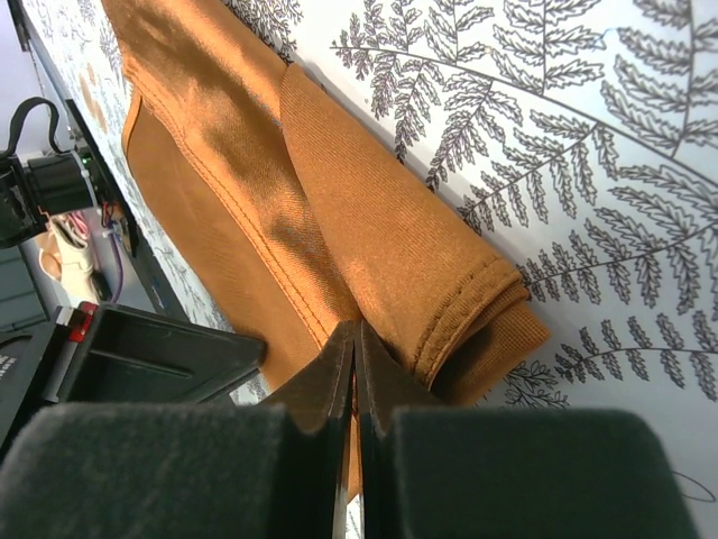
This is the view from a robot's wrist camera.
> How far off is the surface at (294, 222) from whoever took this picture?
15.4 cm
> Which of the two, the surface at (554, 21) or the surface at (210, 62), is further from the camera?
the surface at (210, 62)
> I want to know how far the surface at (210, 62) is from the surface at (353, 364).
12.3 cm
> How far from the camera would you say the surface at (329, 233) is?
12.7 cm
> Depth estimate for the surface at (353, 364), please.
10.9 cm
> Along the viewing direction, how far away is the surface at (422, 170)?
11.1 cm
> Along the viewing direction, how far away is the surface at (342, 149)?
11.8 cm
